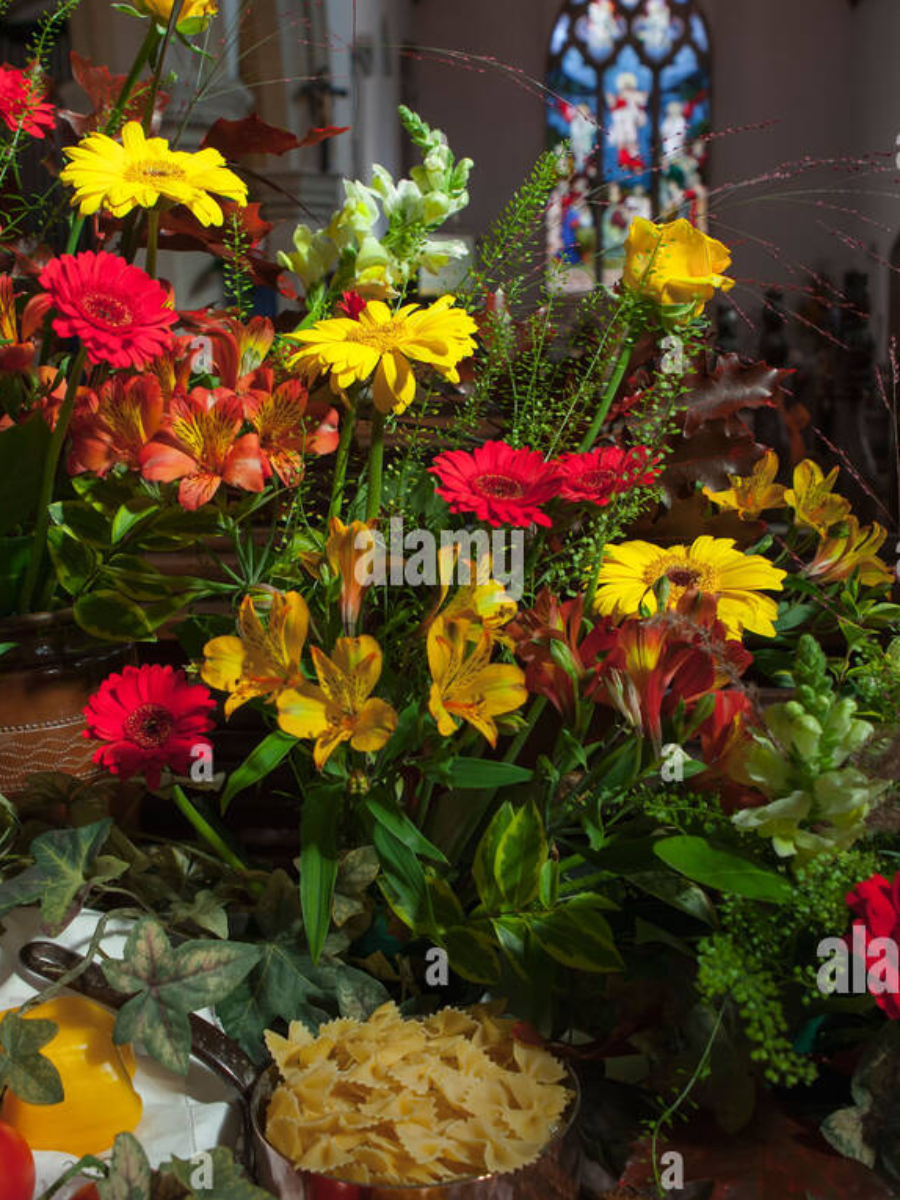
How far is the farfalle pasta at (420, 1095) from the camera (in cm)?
59.0
